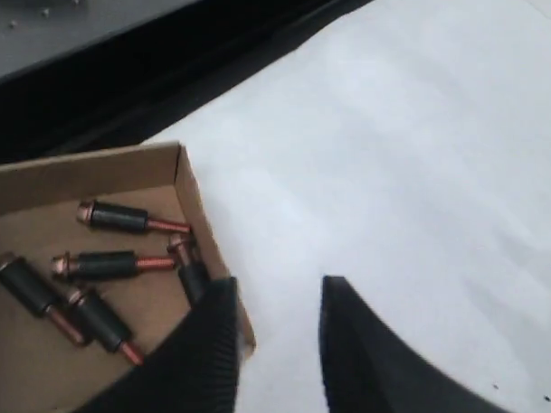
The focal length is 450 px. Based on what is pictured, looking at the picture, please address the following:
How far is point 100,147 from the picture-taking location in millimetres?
356

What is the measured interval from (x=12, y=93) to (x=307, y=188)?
0.740ft

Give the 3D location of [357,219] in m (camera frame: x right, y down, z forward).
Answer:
(0.070, 0.011, 0.382)

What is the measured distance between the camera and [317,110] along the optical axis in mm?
427

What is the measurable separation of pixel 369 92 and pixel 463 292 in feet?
0.704

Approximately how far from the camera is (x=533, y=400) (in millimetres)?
351

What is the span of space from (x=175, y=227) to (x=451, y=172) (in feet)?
0.907

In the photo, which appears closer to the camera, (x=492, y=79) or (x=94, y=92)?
(x=94, y=92)

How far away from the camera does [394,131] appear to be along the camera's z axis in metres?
0.443

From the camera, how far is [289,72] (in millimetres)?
442

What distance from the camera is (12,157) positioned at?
322mm

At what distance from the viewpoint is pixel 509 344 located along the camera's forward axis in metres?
0.368

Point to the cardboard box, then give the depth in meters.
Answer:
(85, 163), 0.282 meters

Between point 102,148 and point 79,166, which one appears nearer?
point 79,166

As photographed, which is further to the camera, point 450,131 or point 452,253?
point 450,131

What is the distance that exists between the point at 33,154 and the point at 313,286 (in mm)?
230

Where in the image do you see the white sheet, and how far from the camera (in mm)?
(419, 153), 439 mm

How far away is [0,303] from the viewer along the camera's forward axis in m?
0.274

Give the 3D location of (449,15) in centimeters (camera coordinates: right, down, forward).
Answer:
(22.2, -24.5, 56.8)
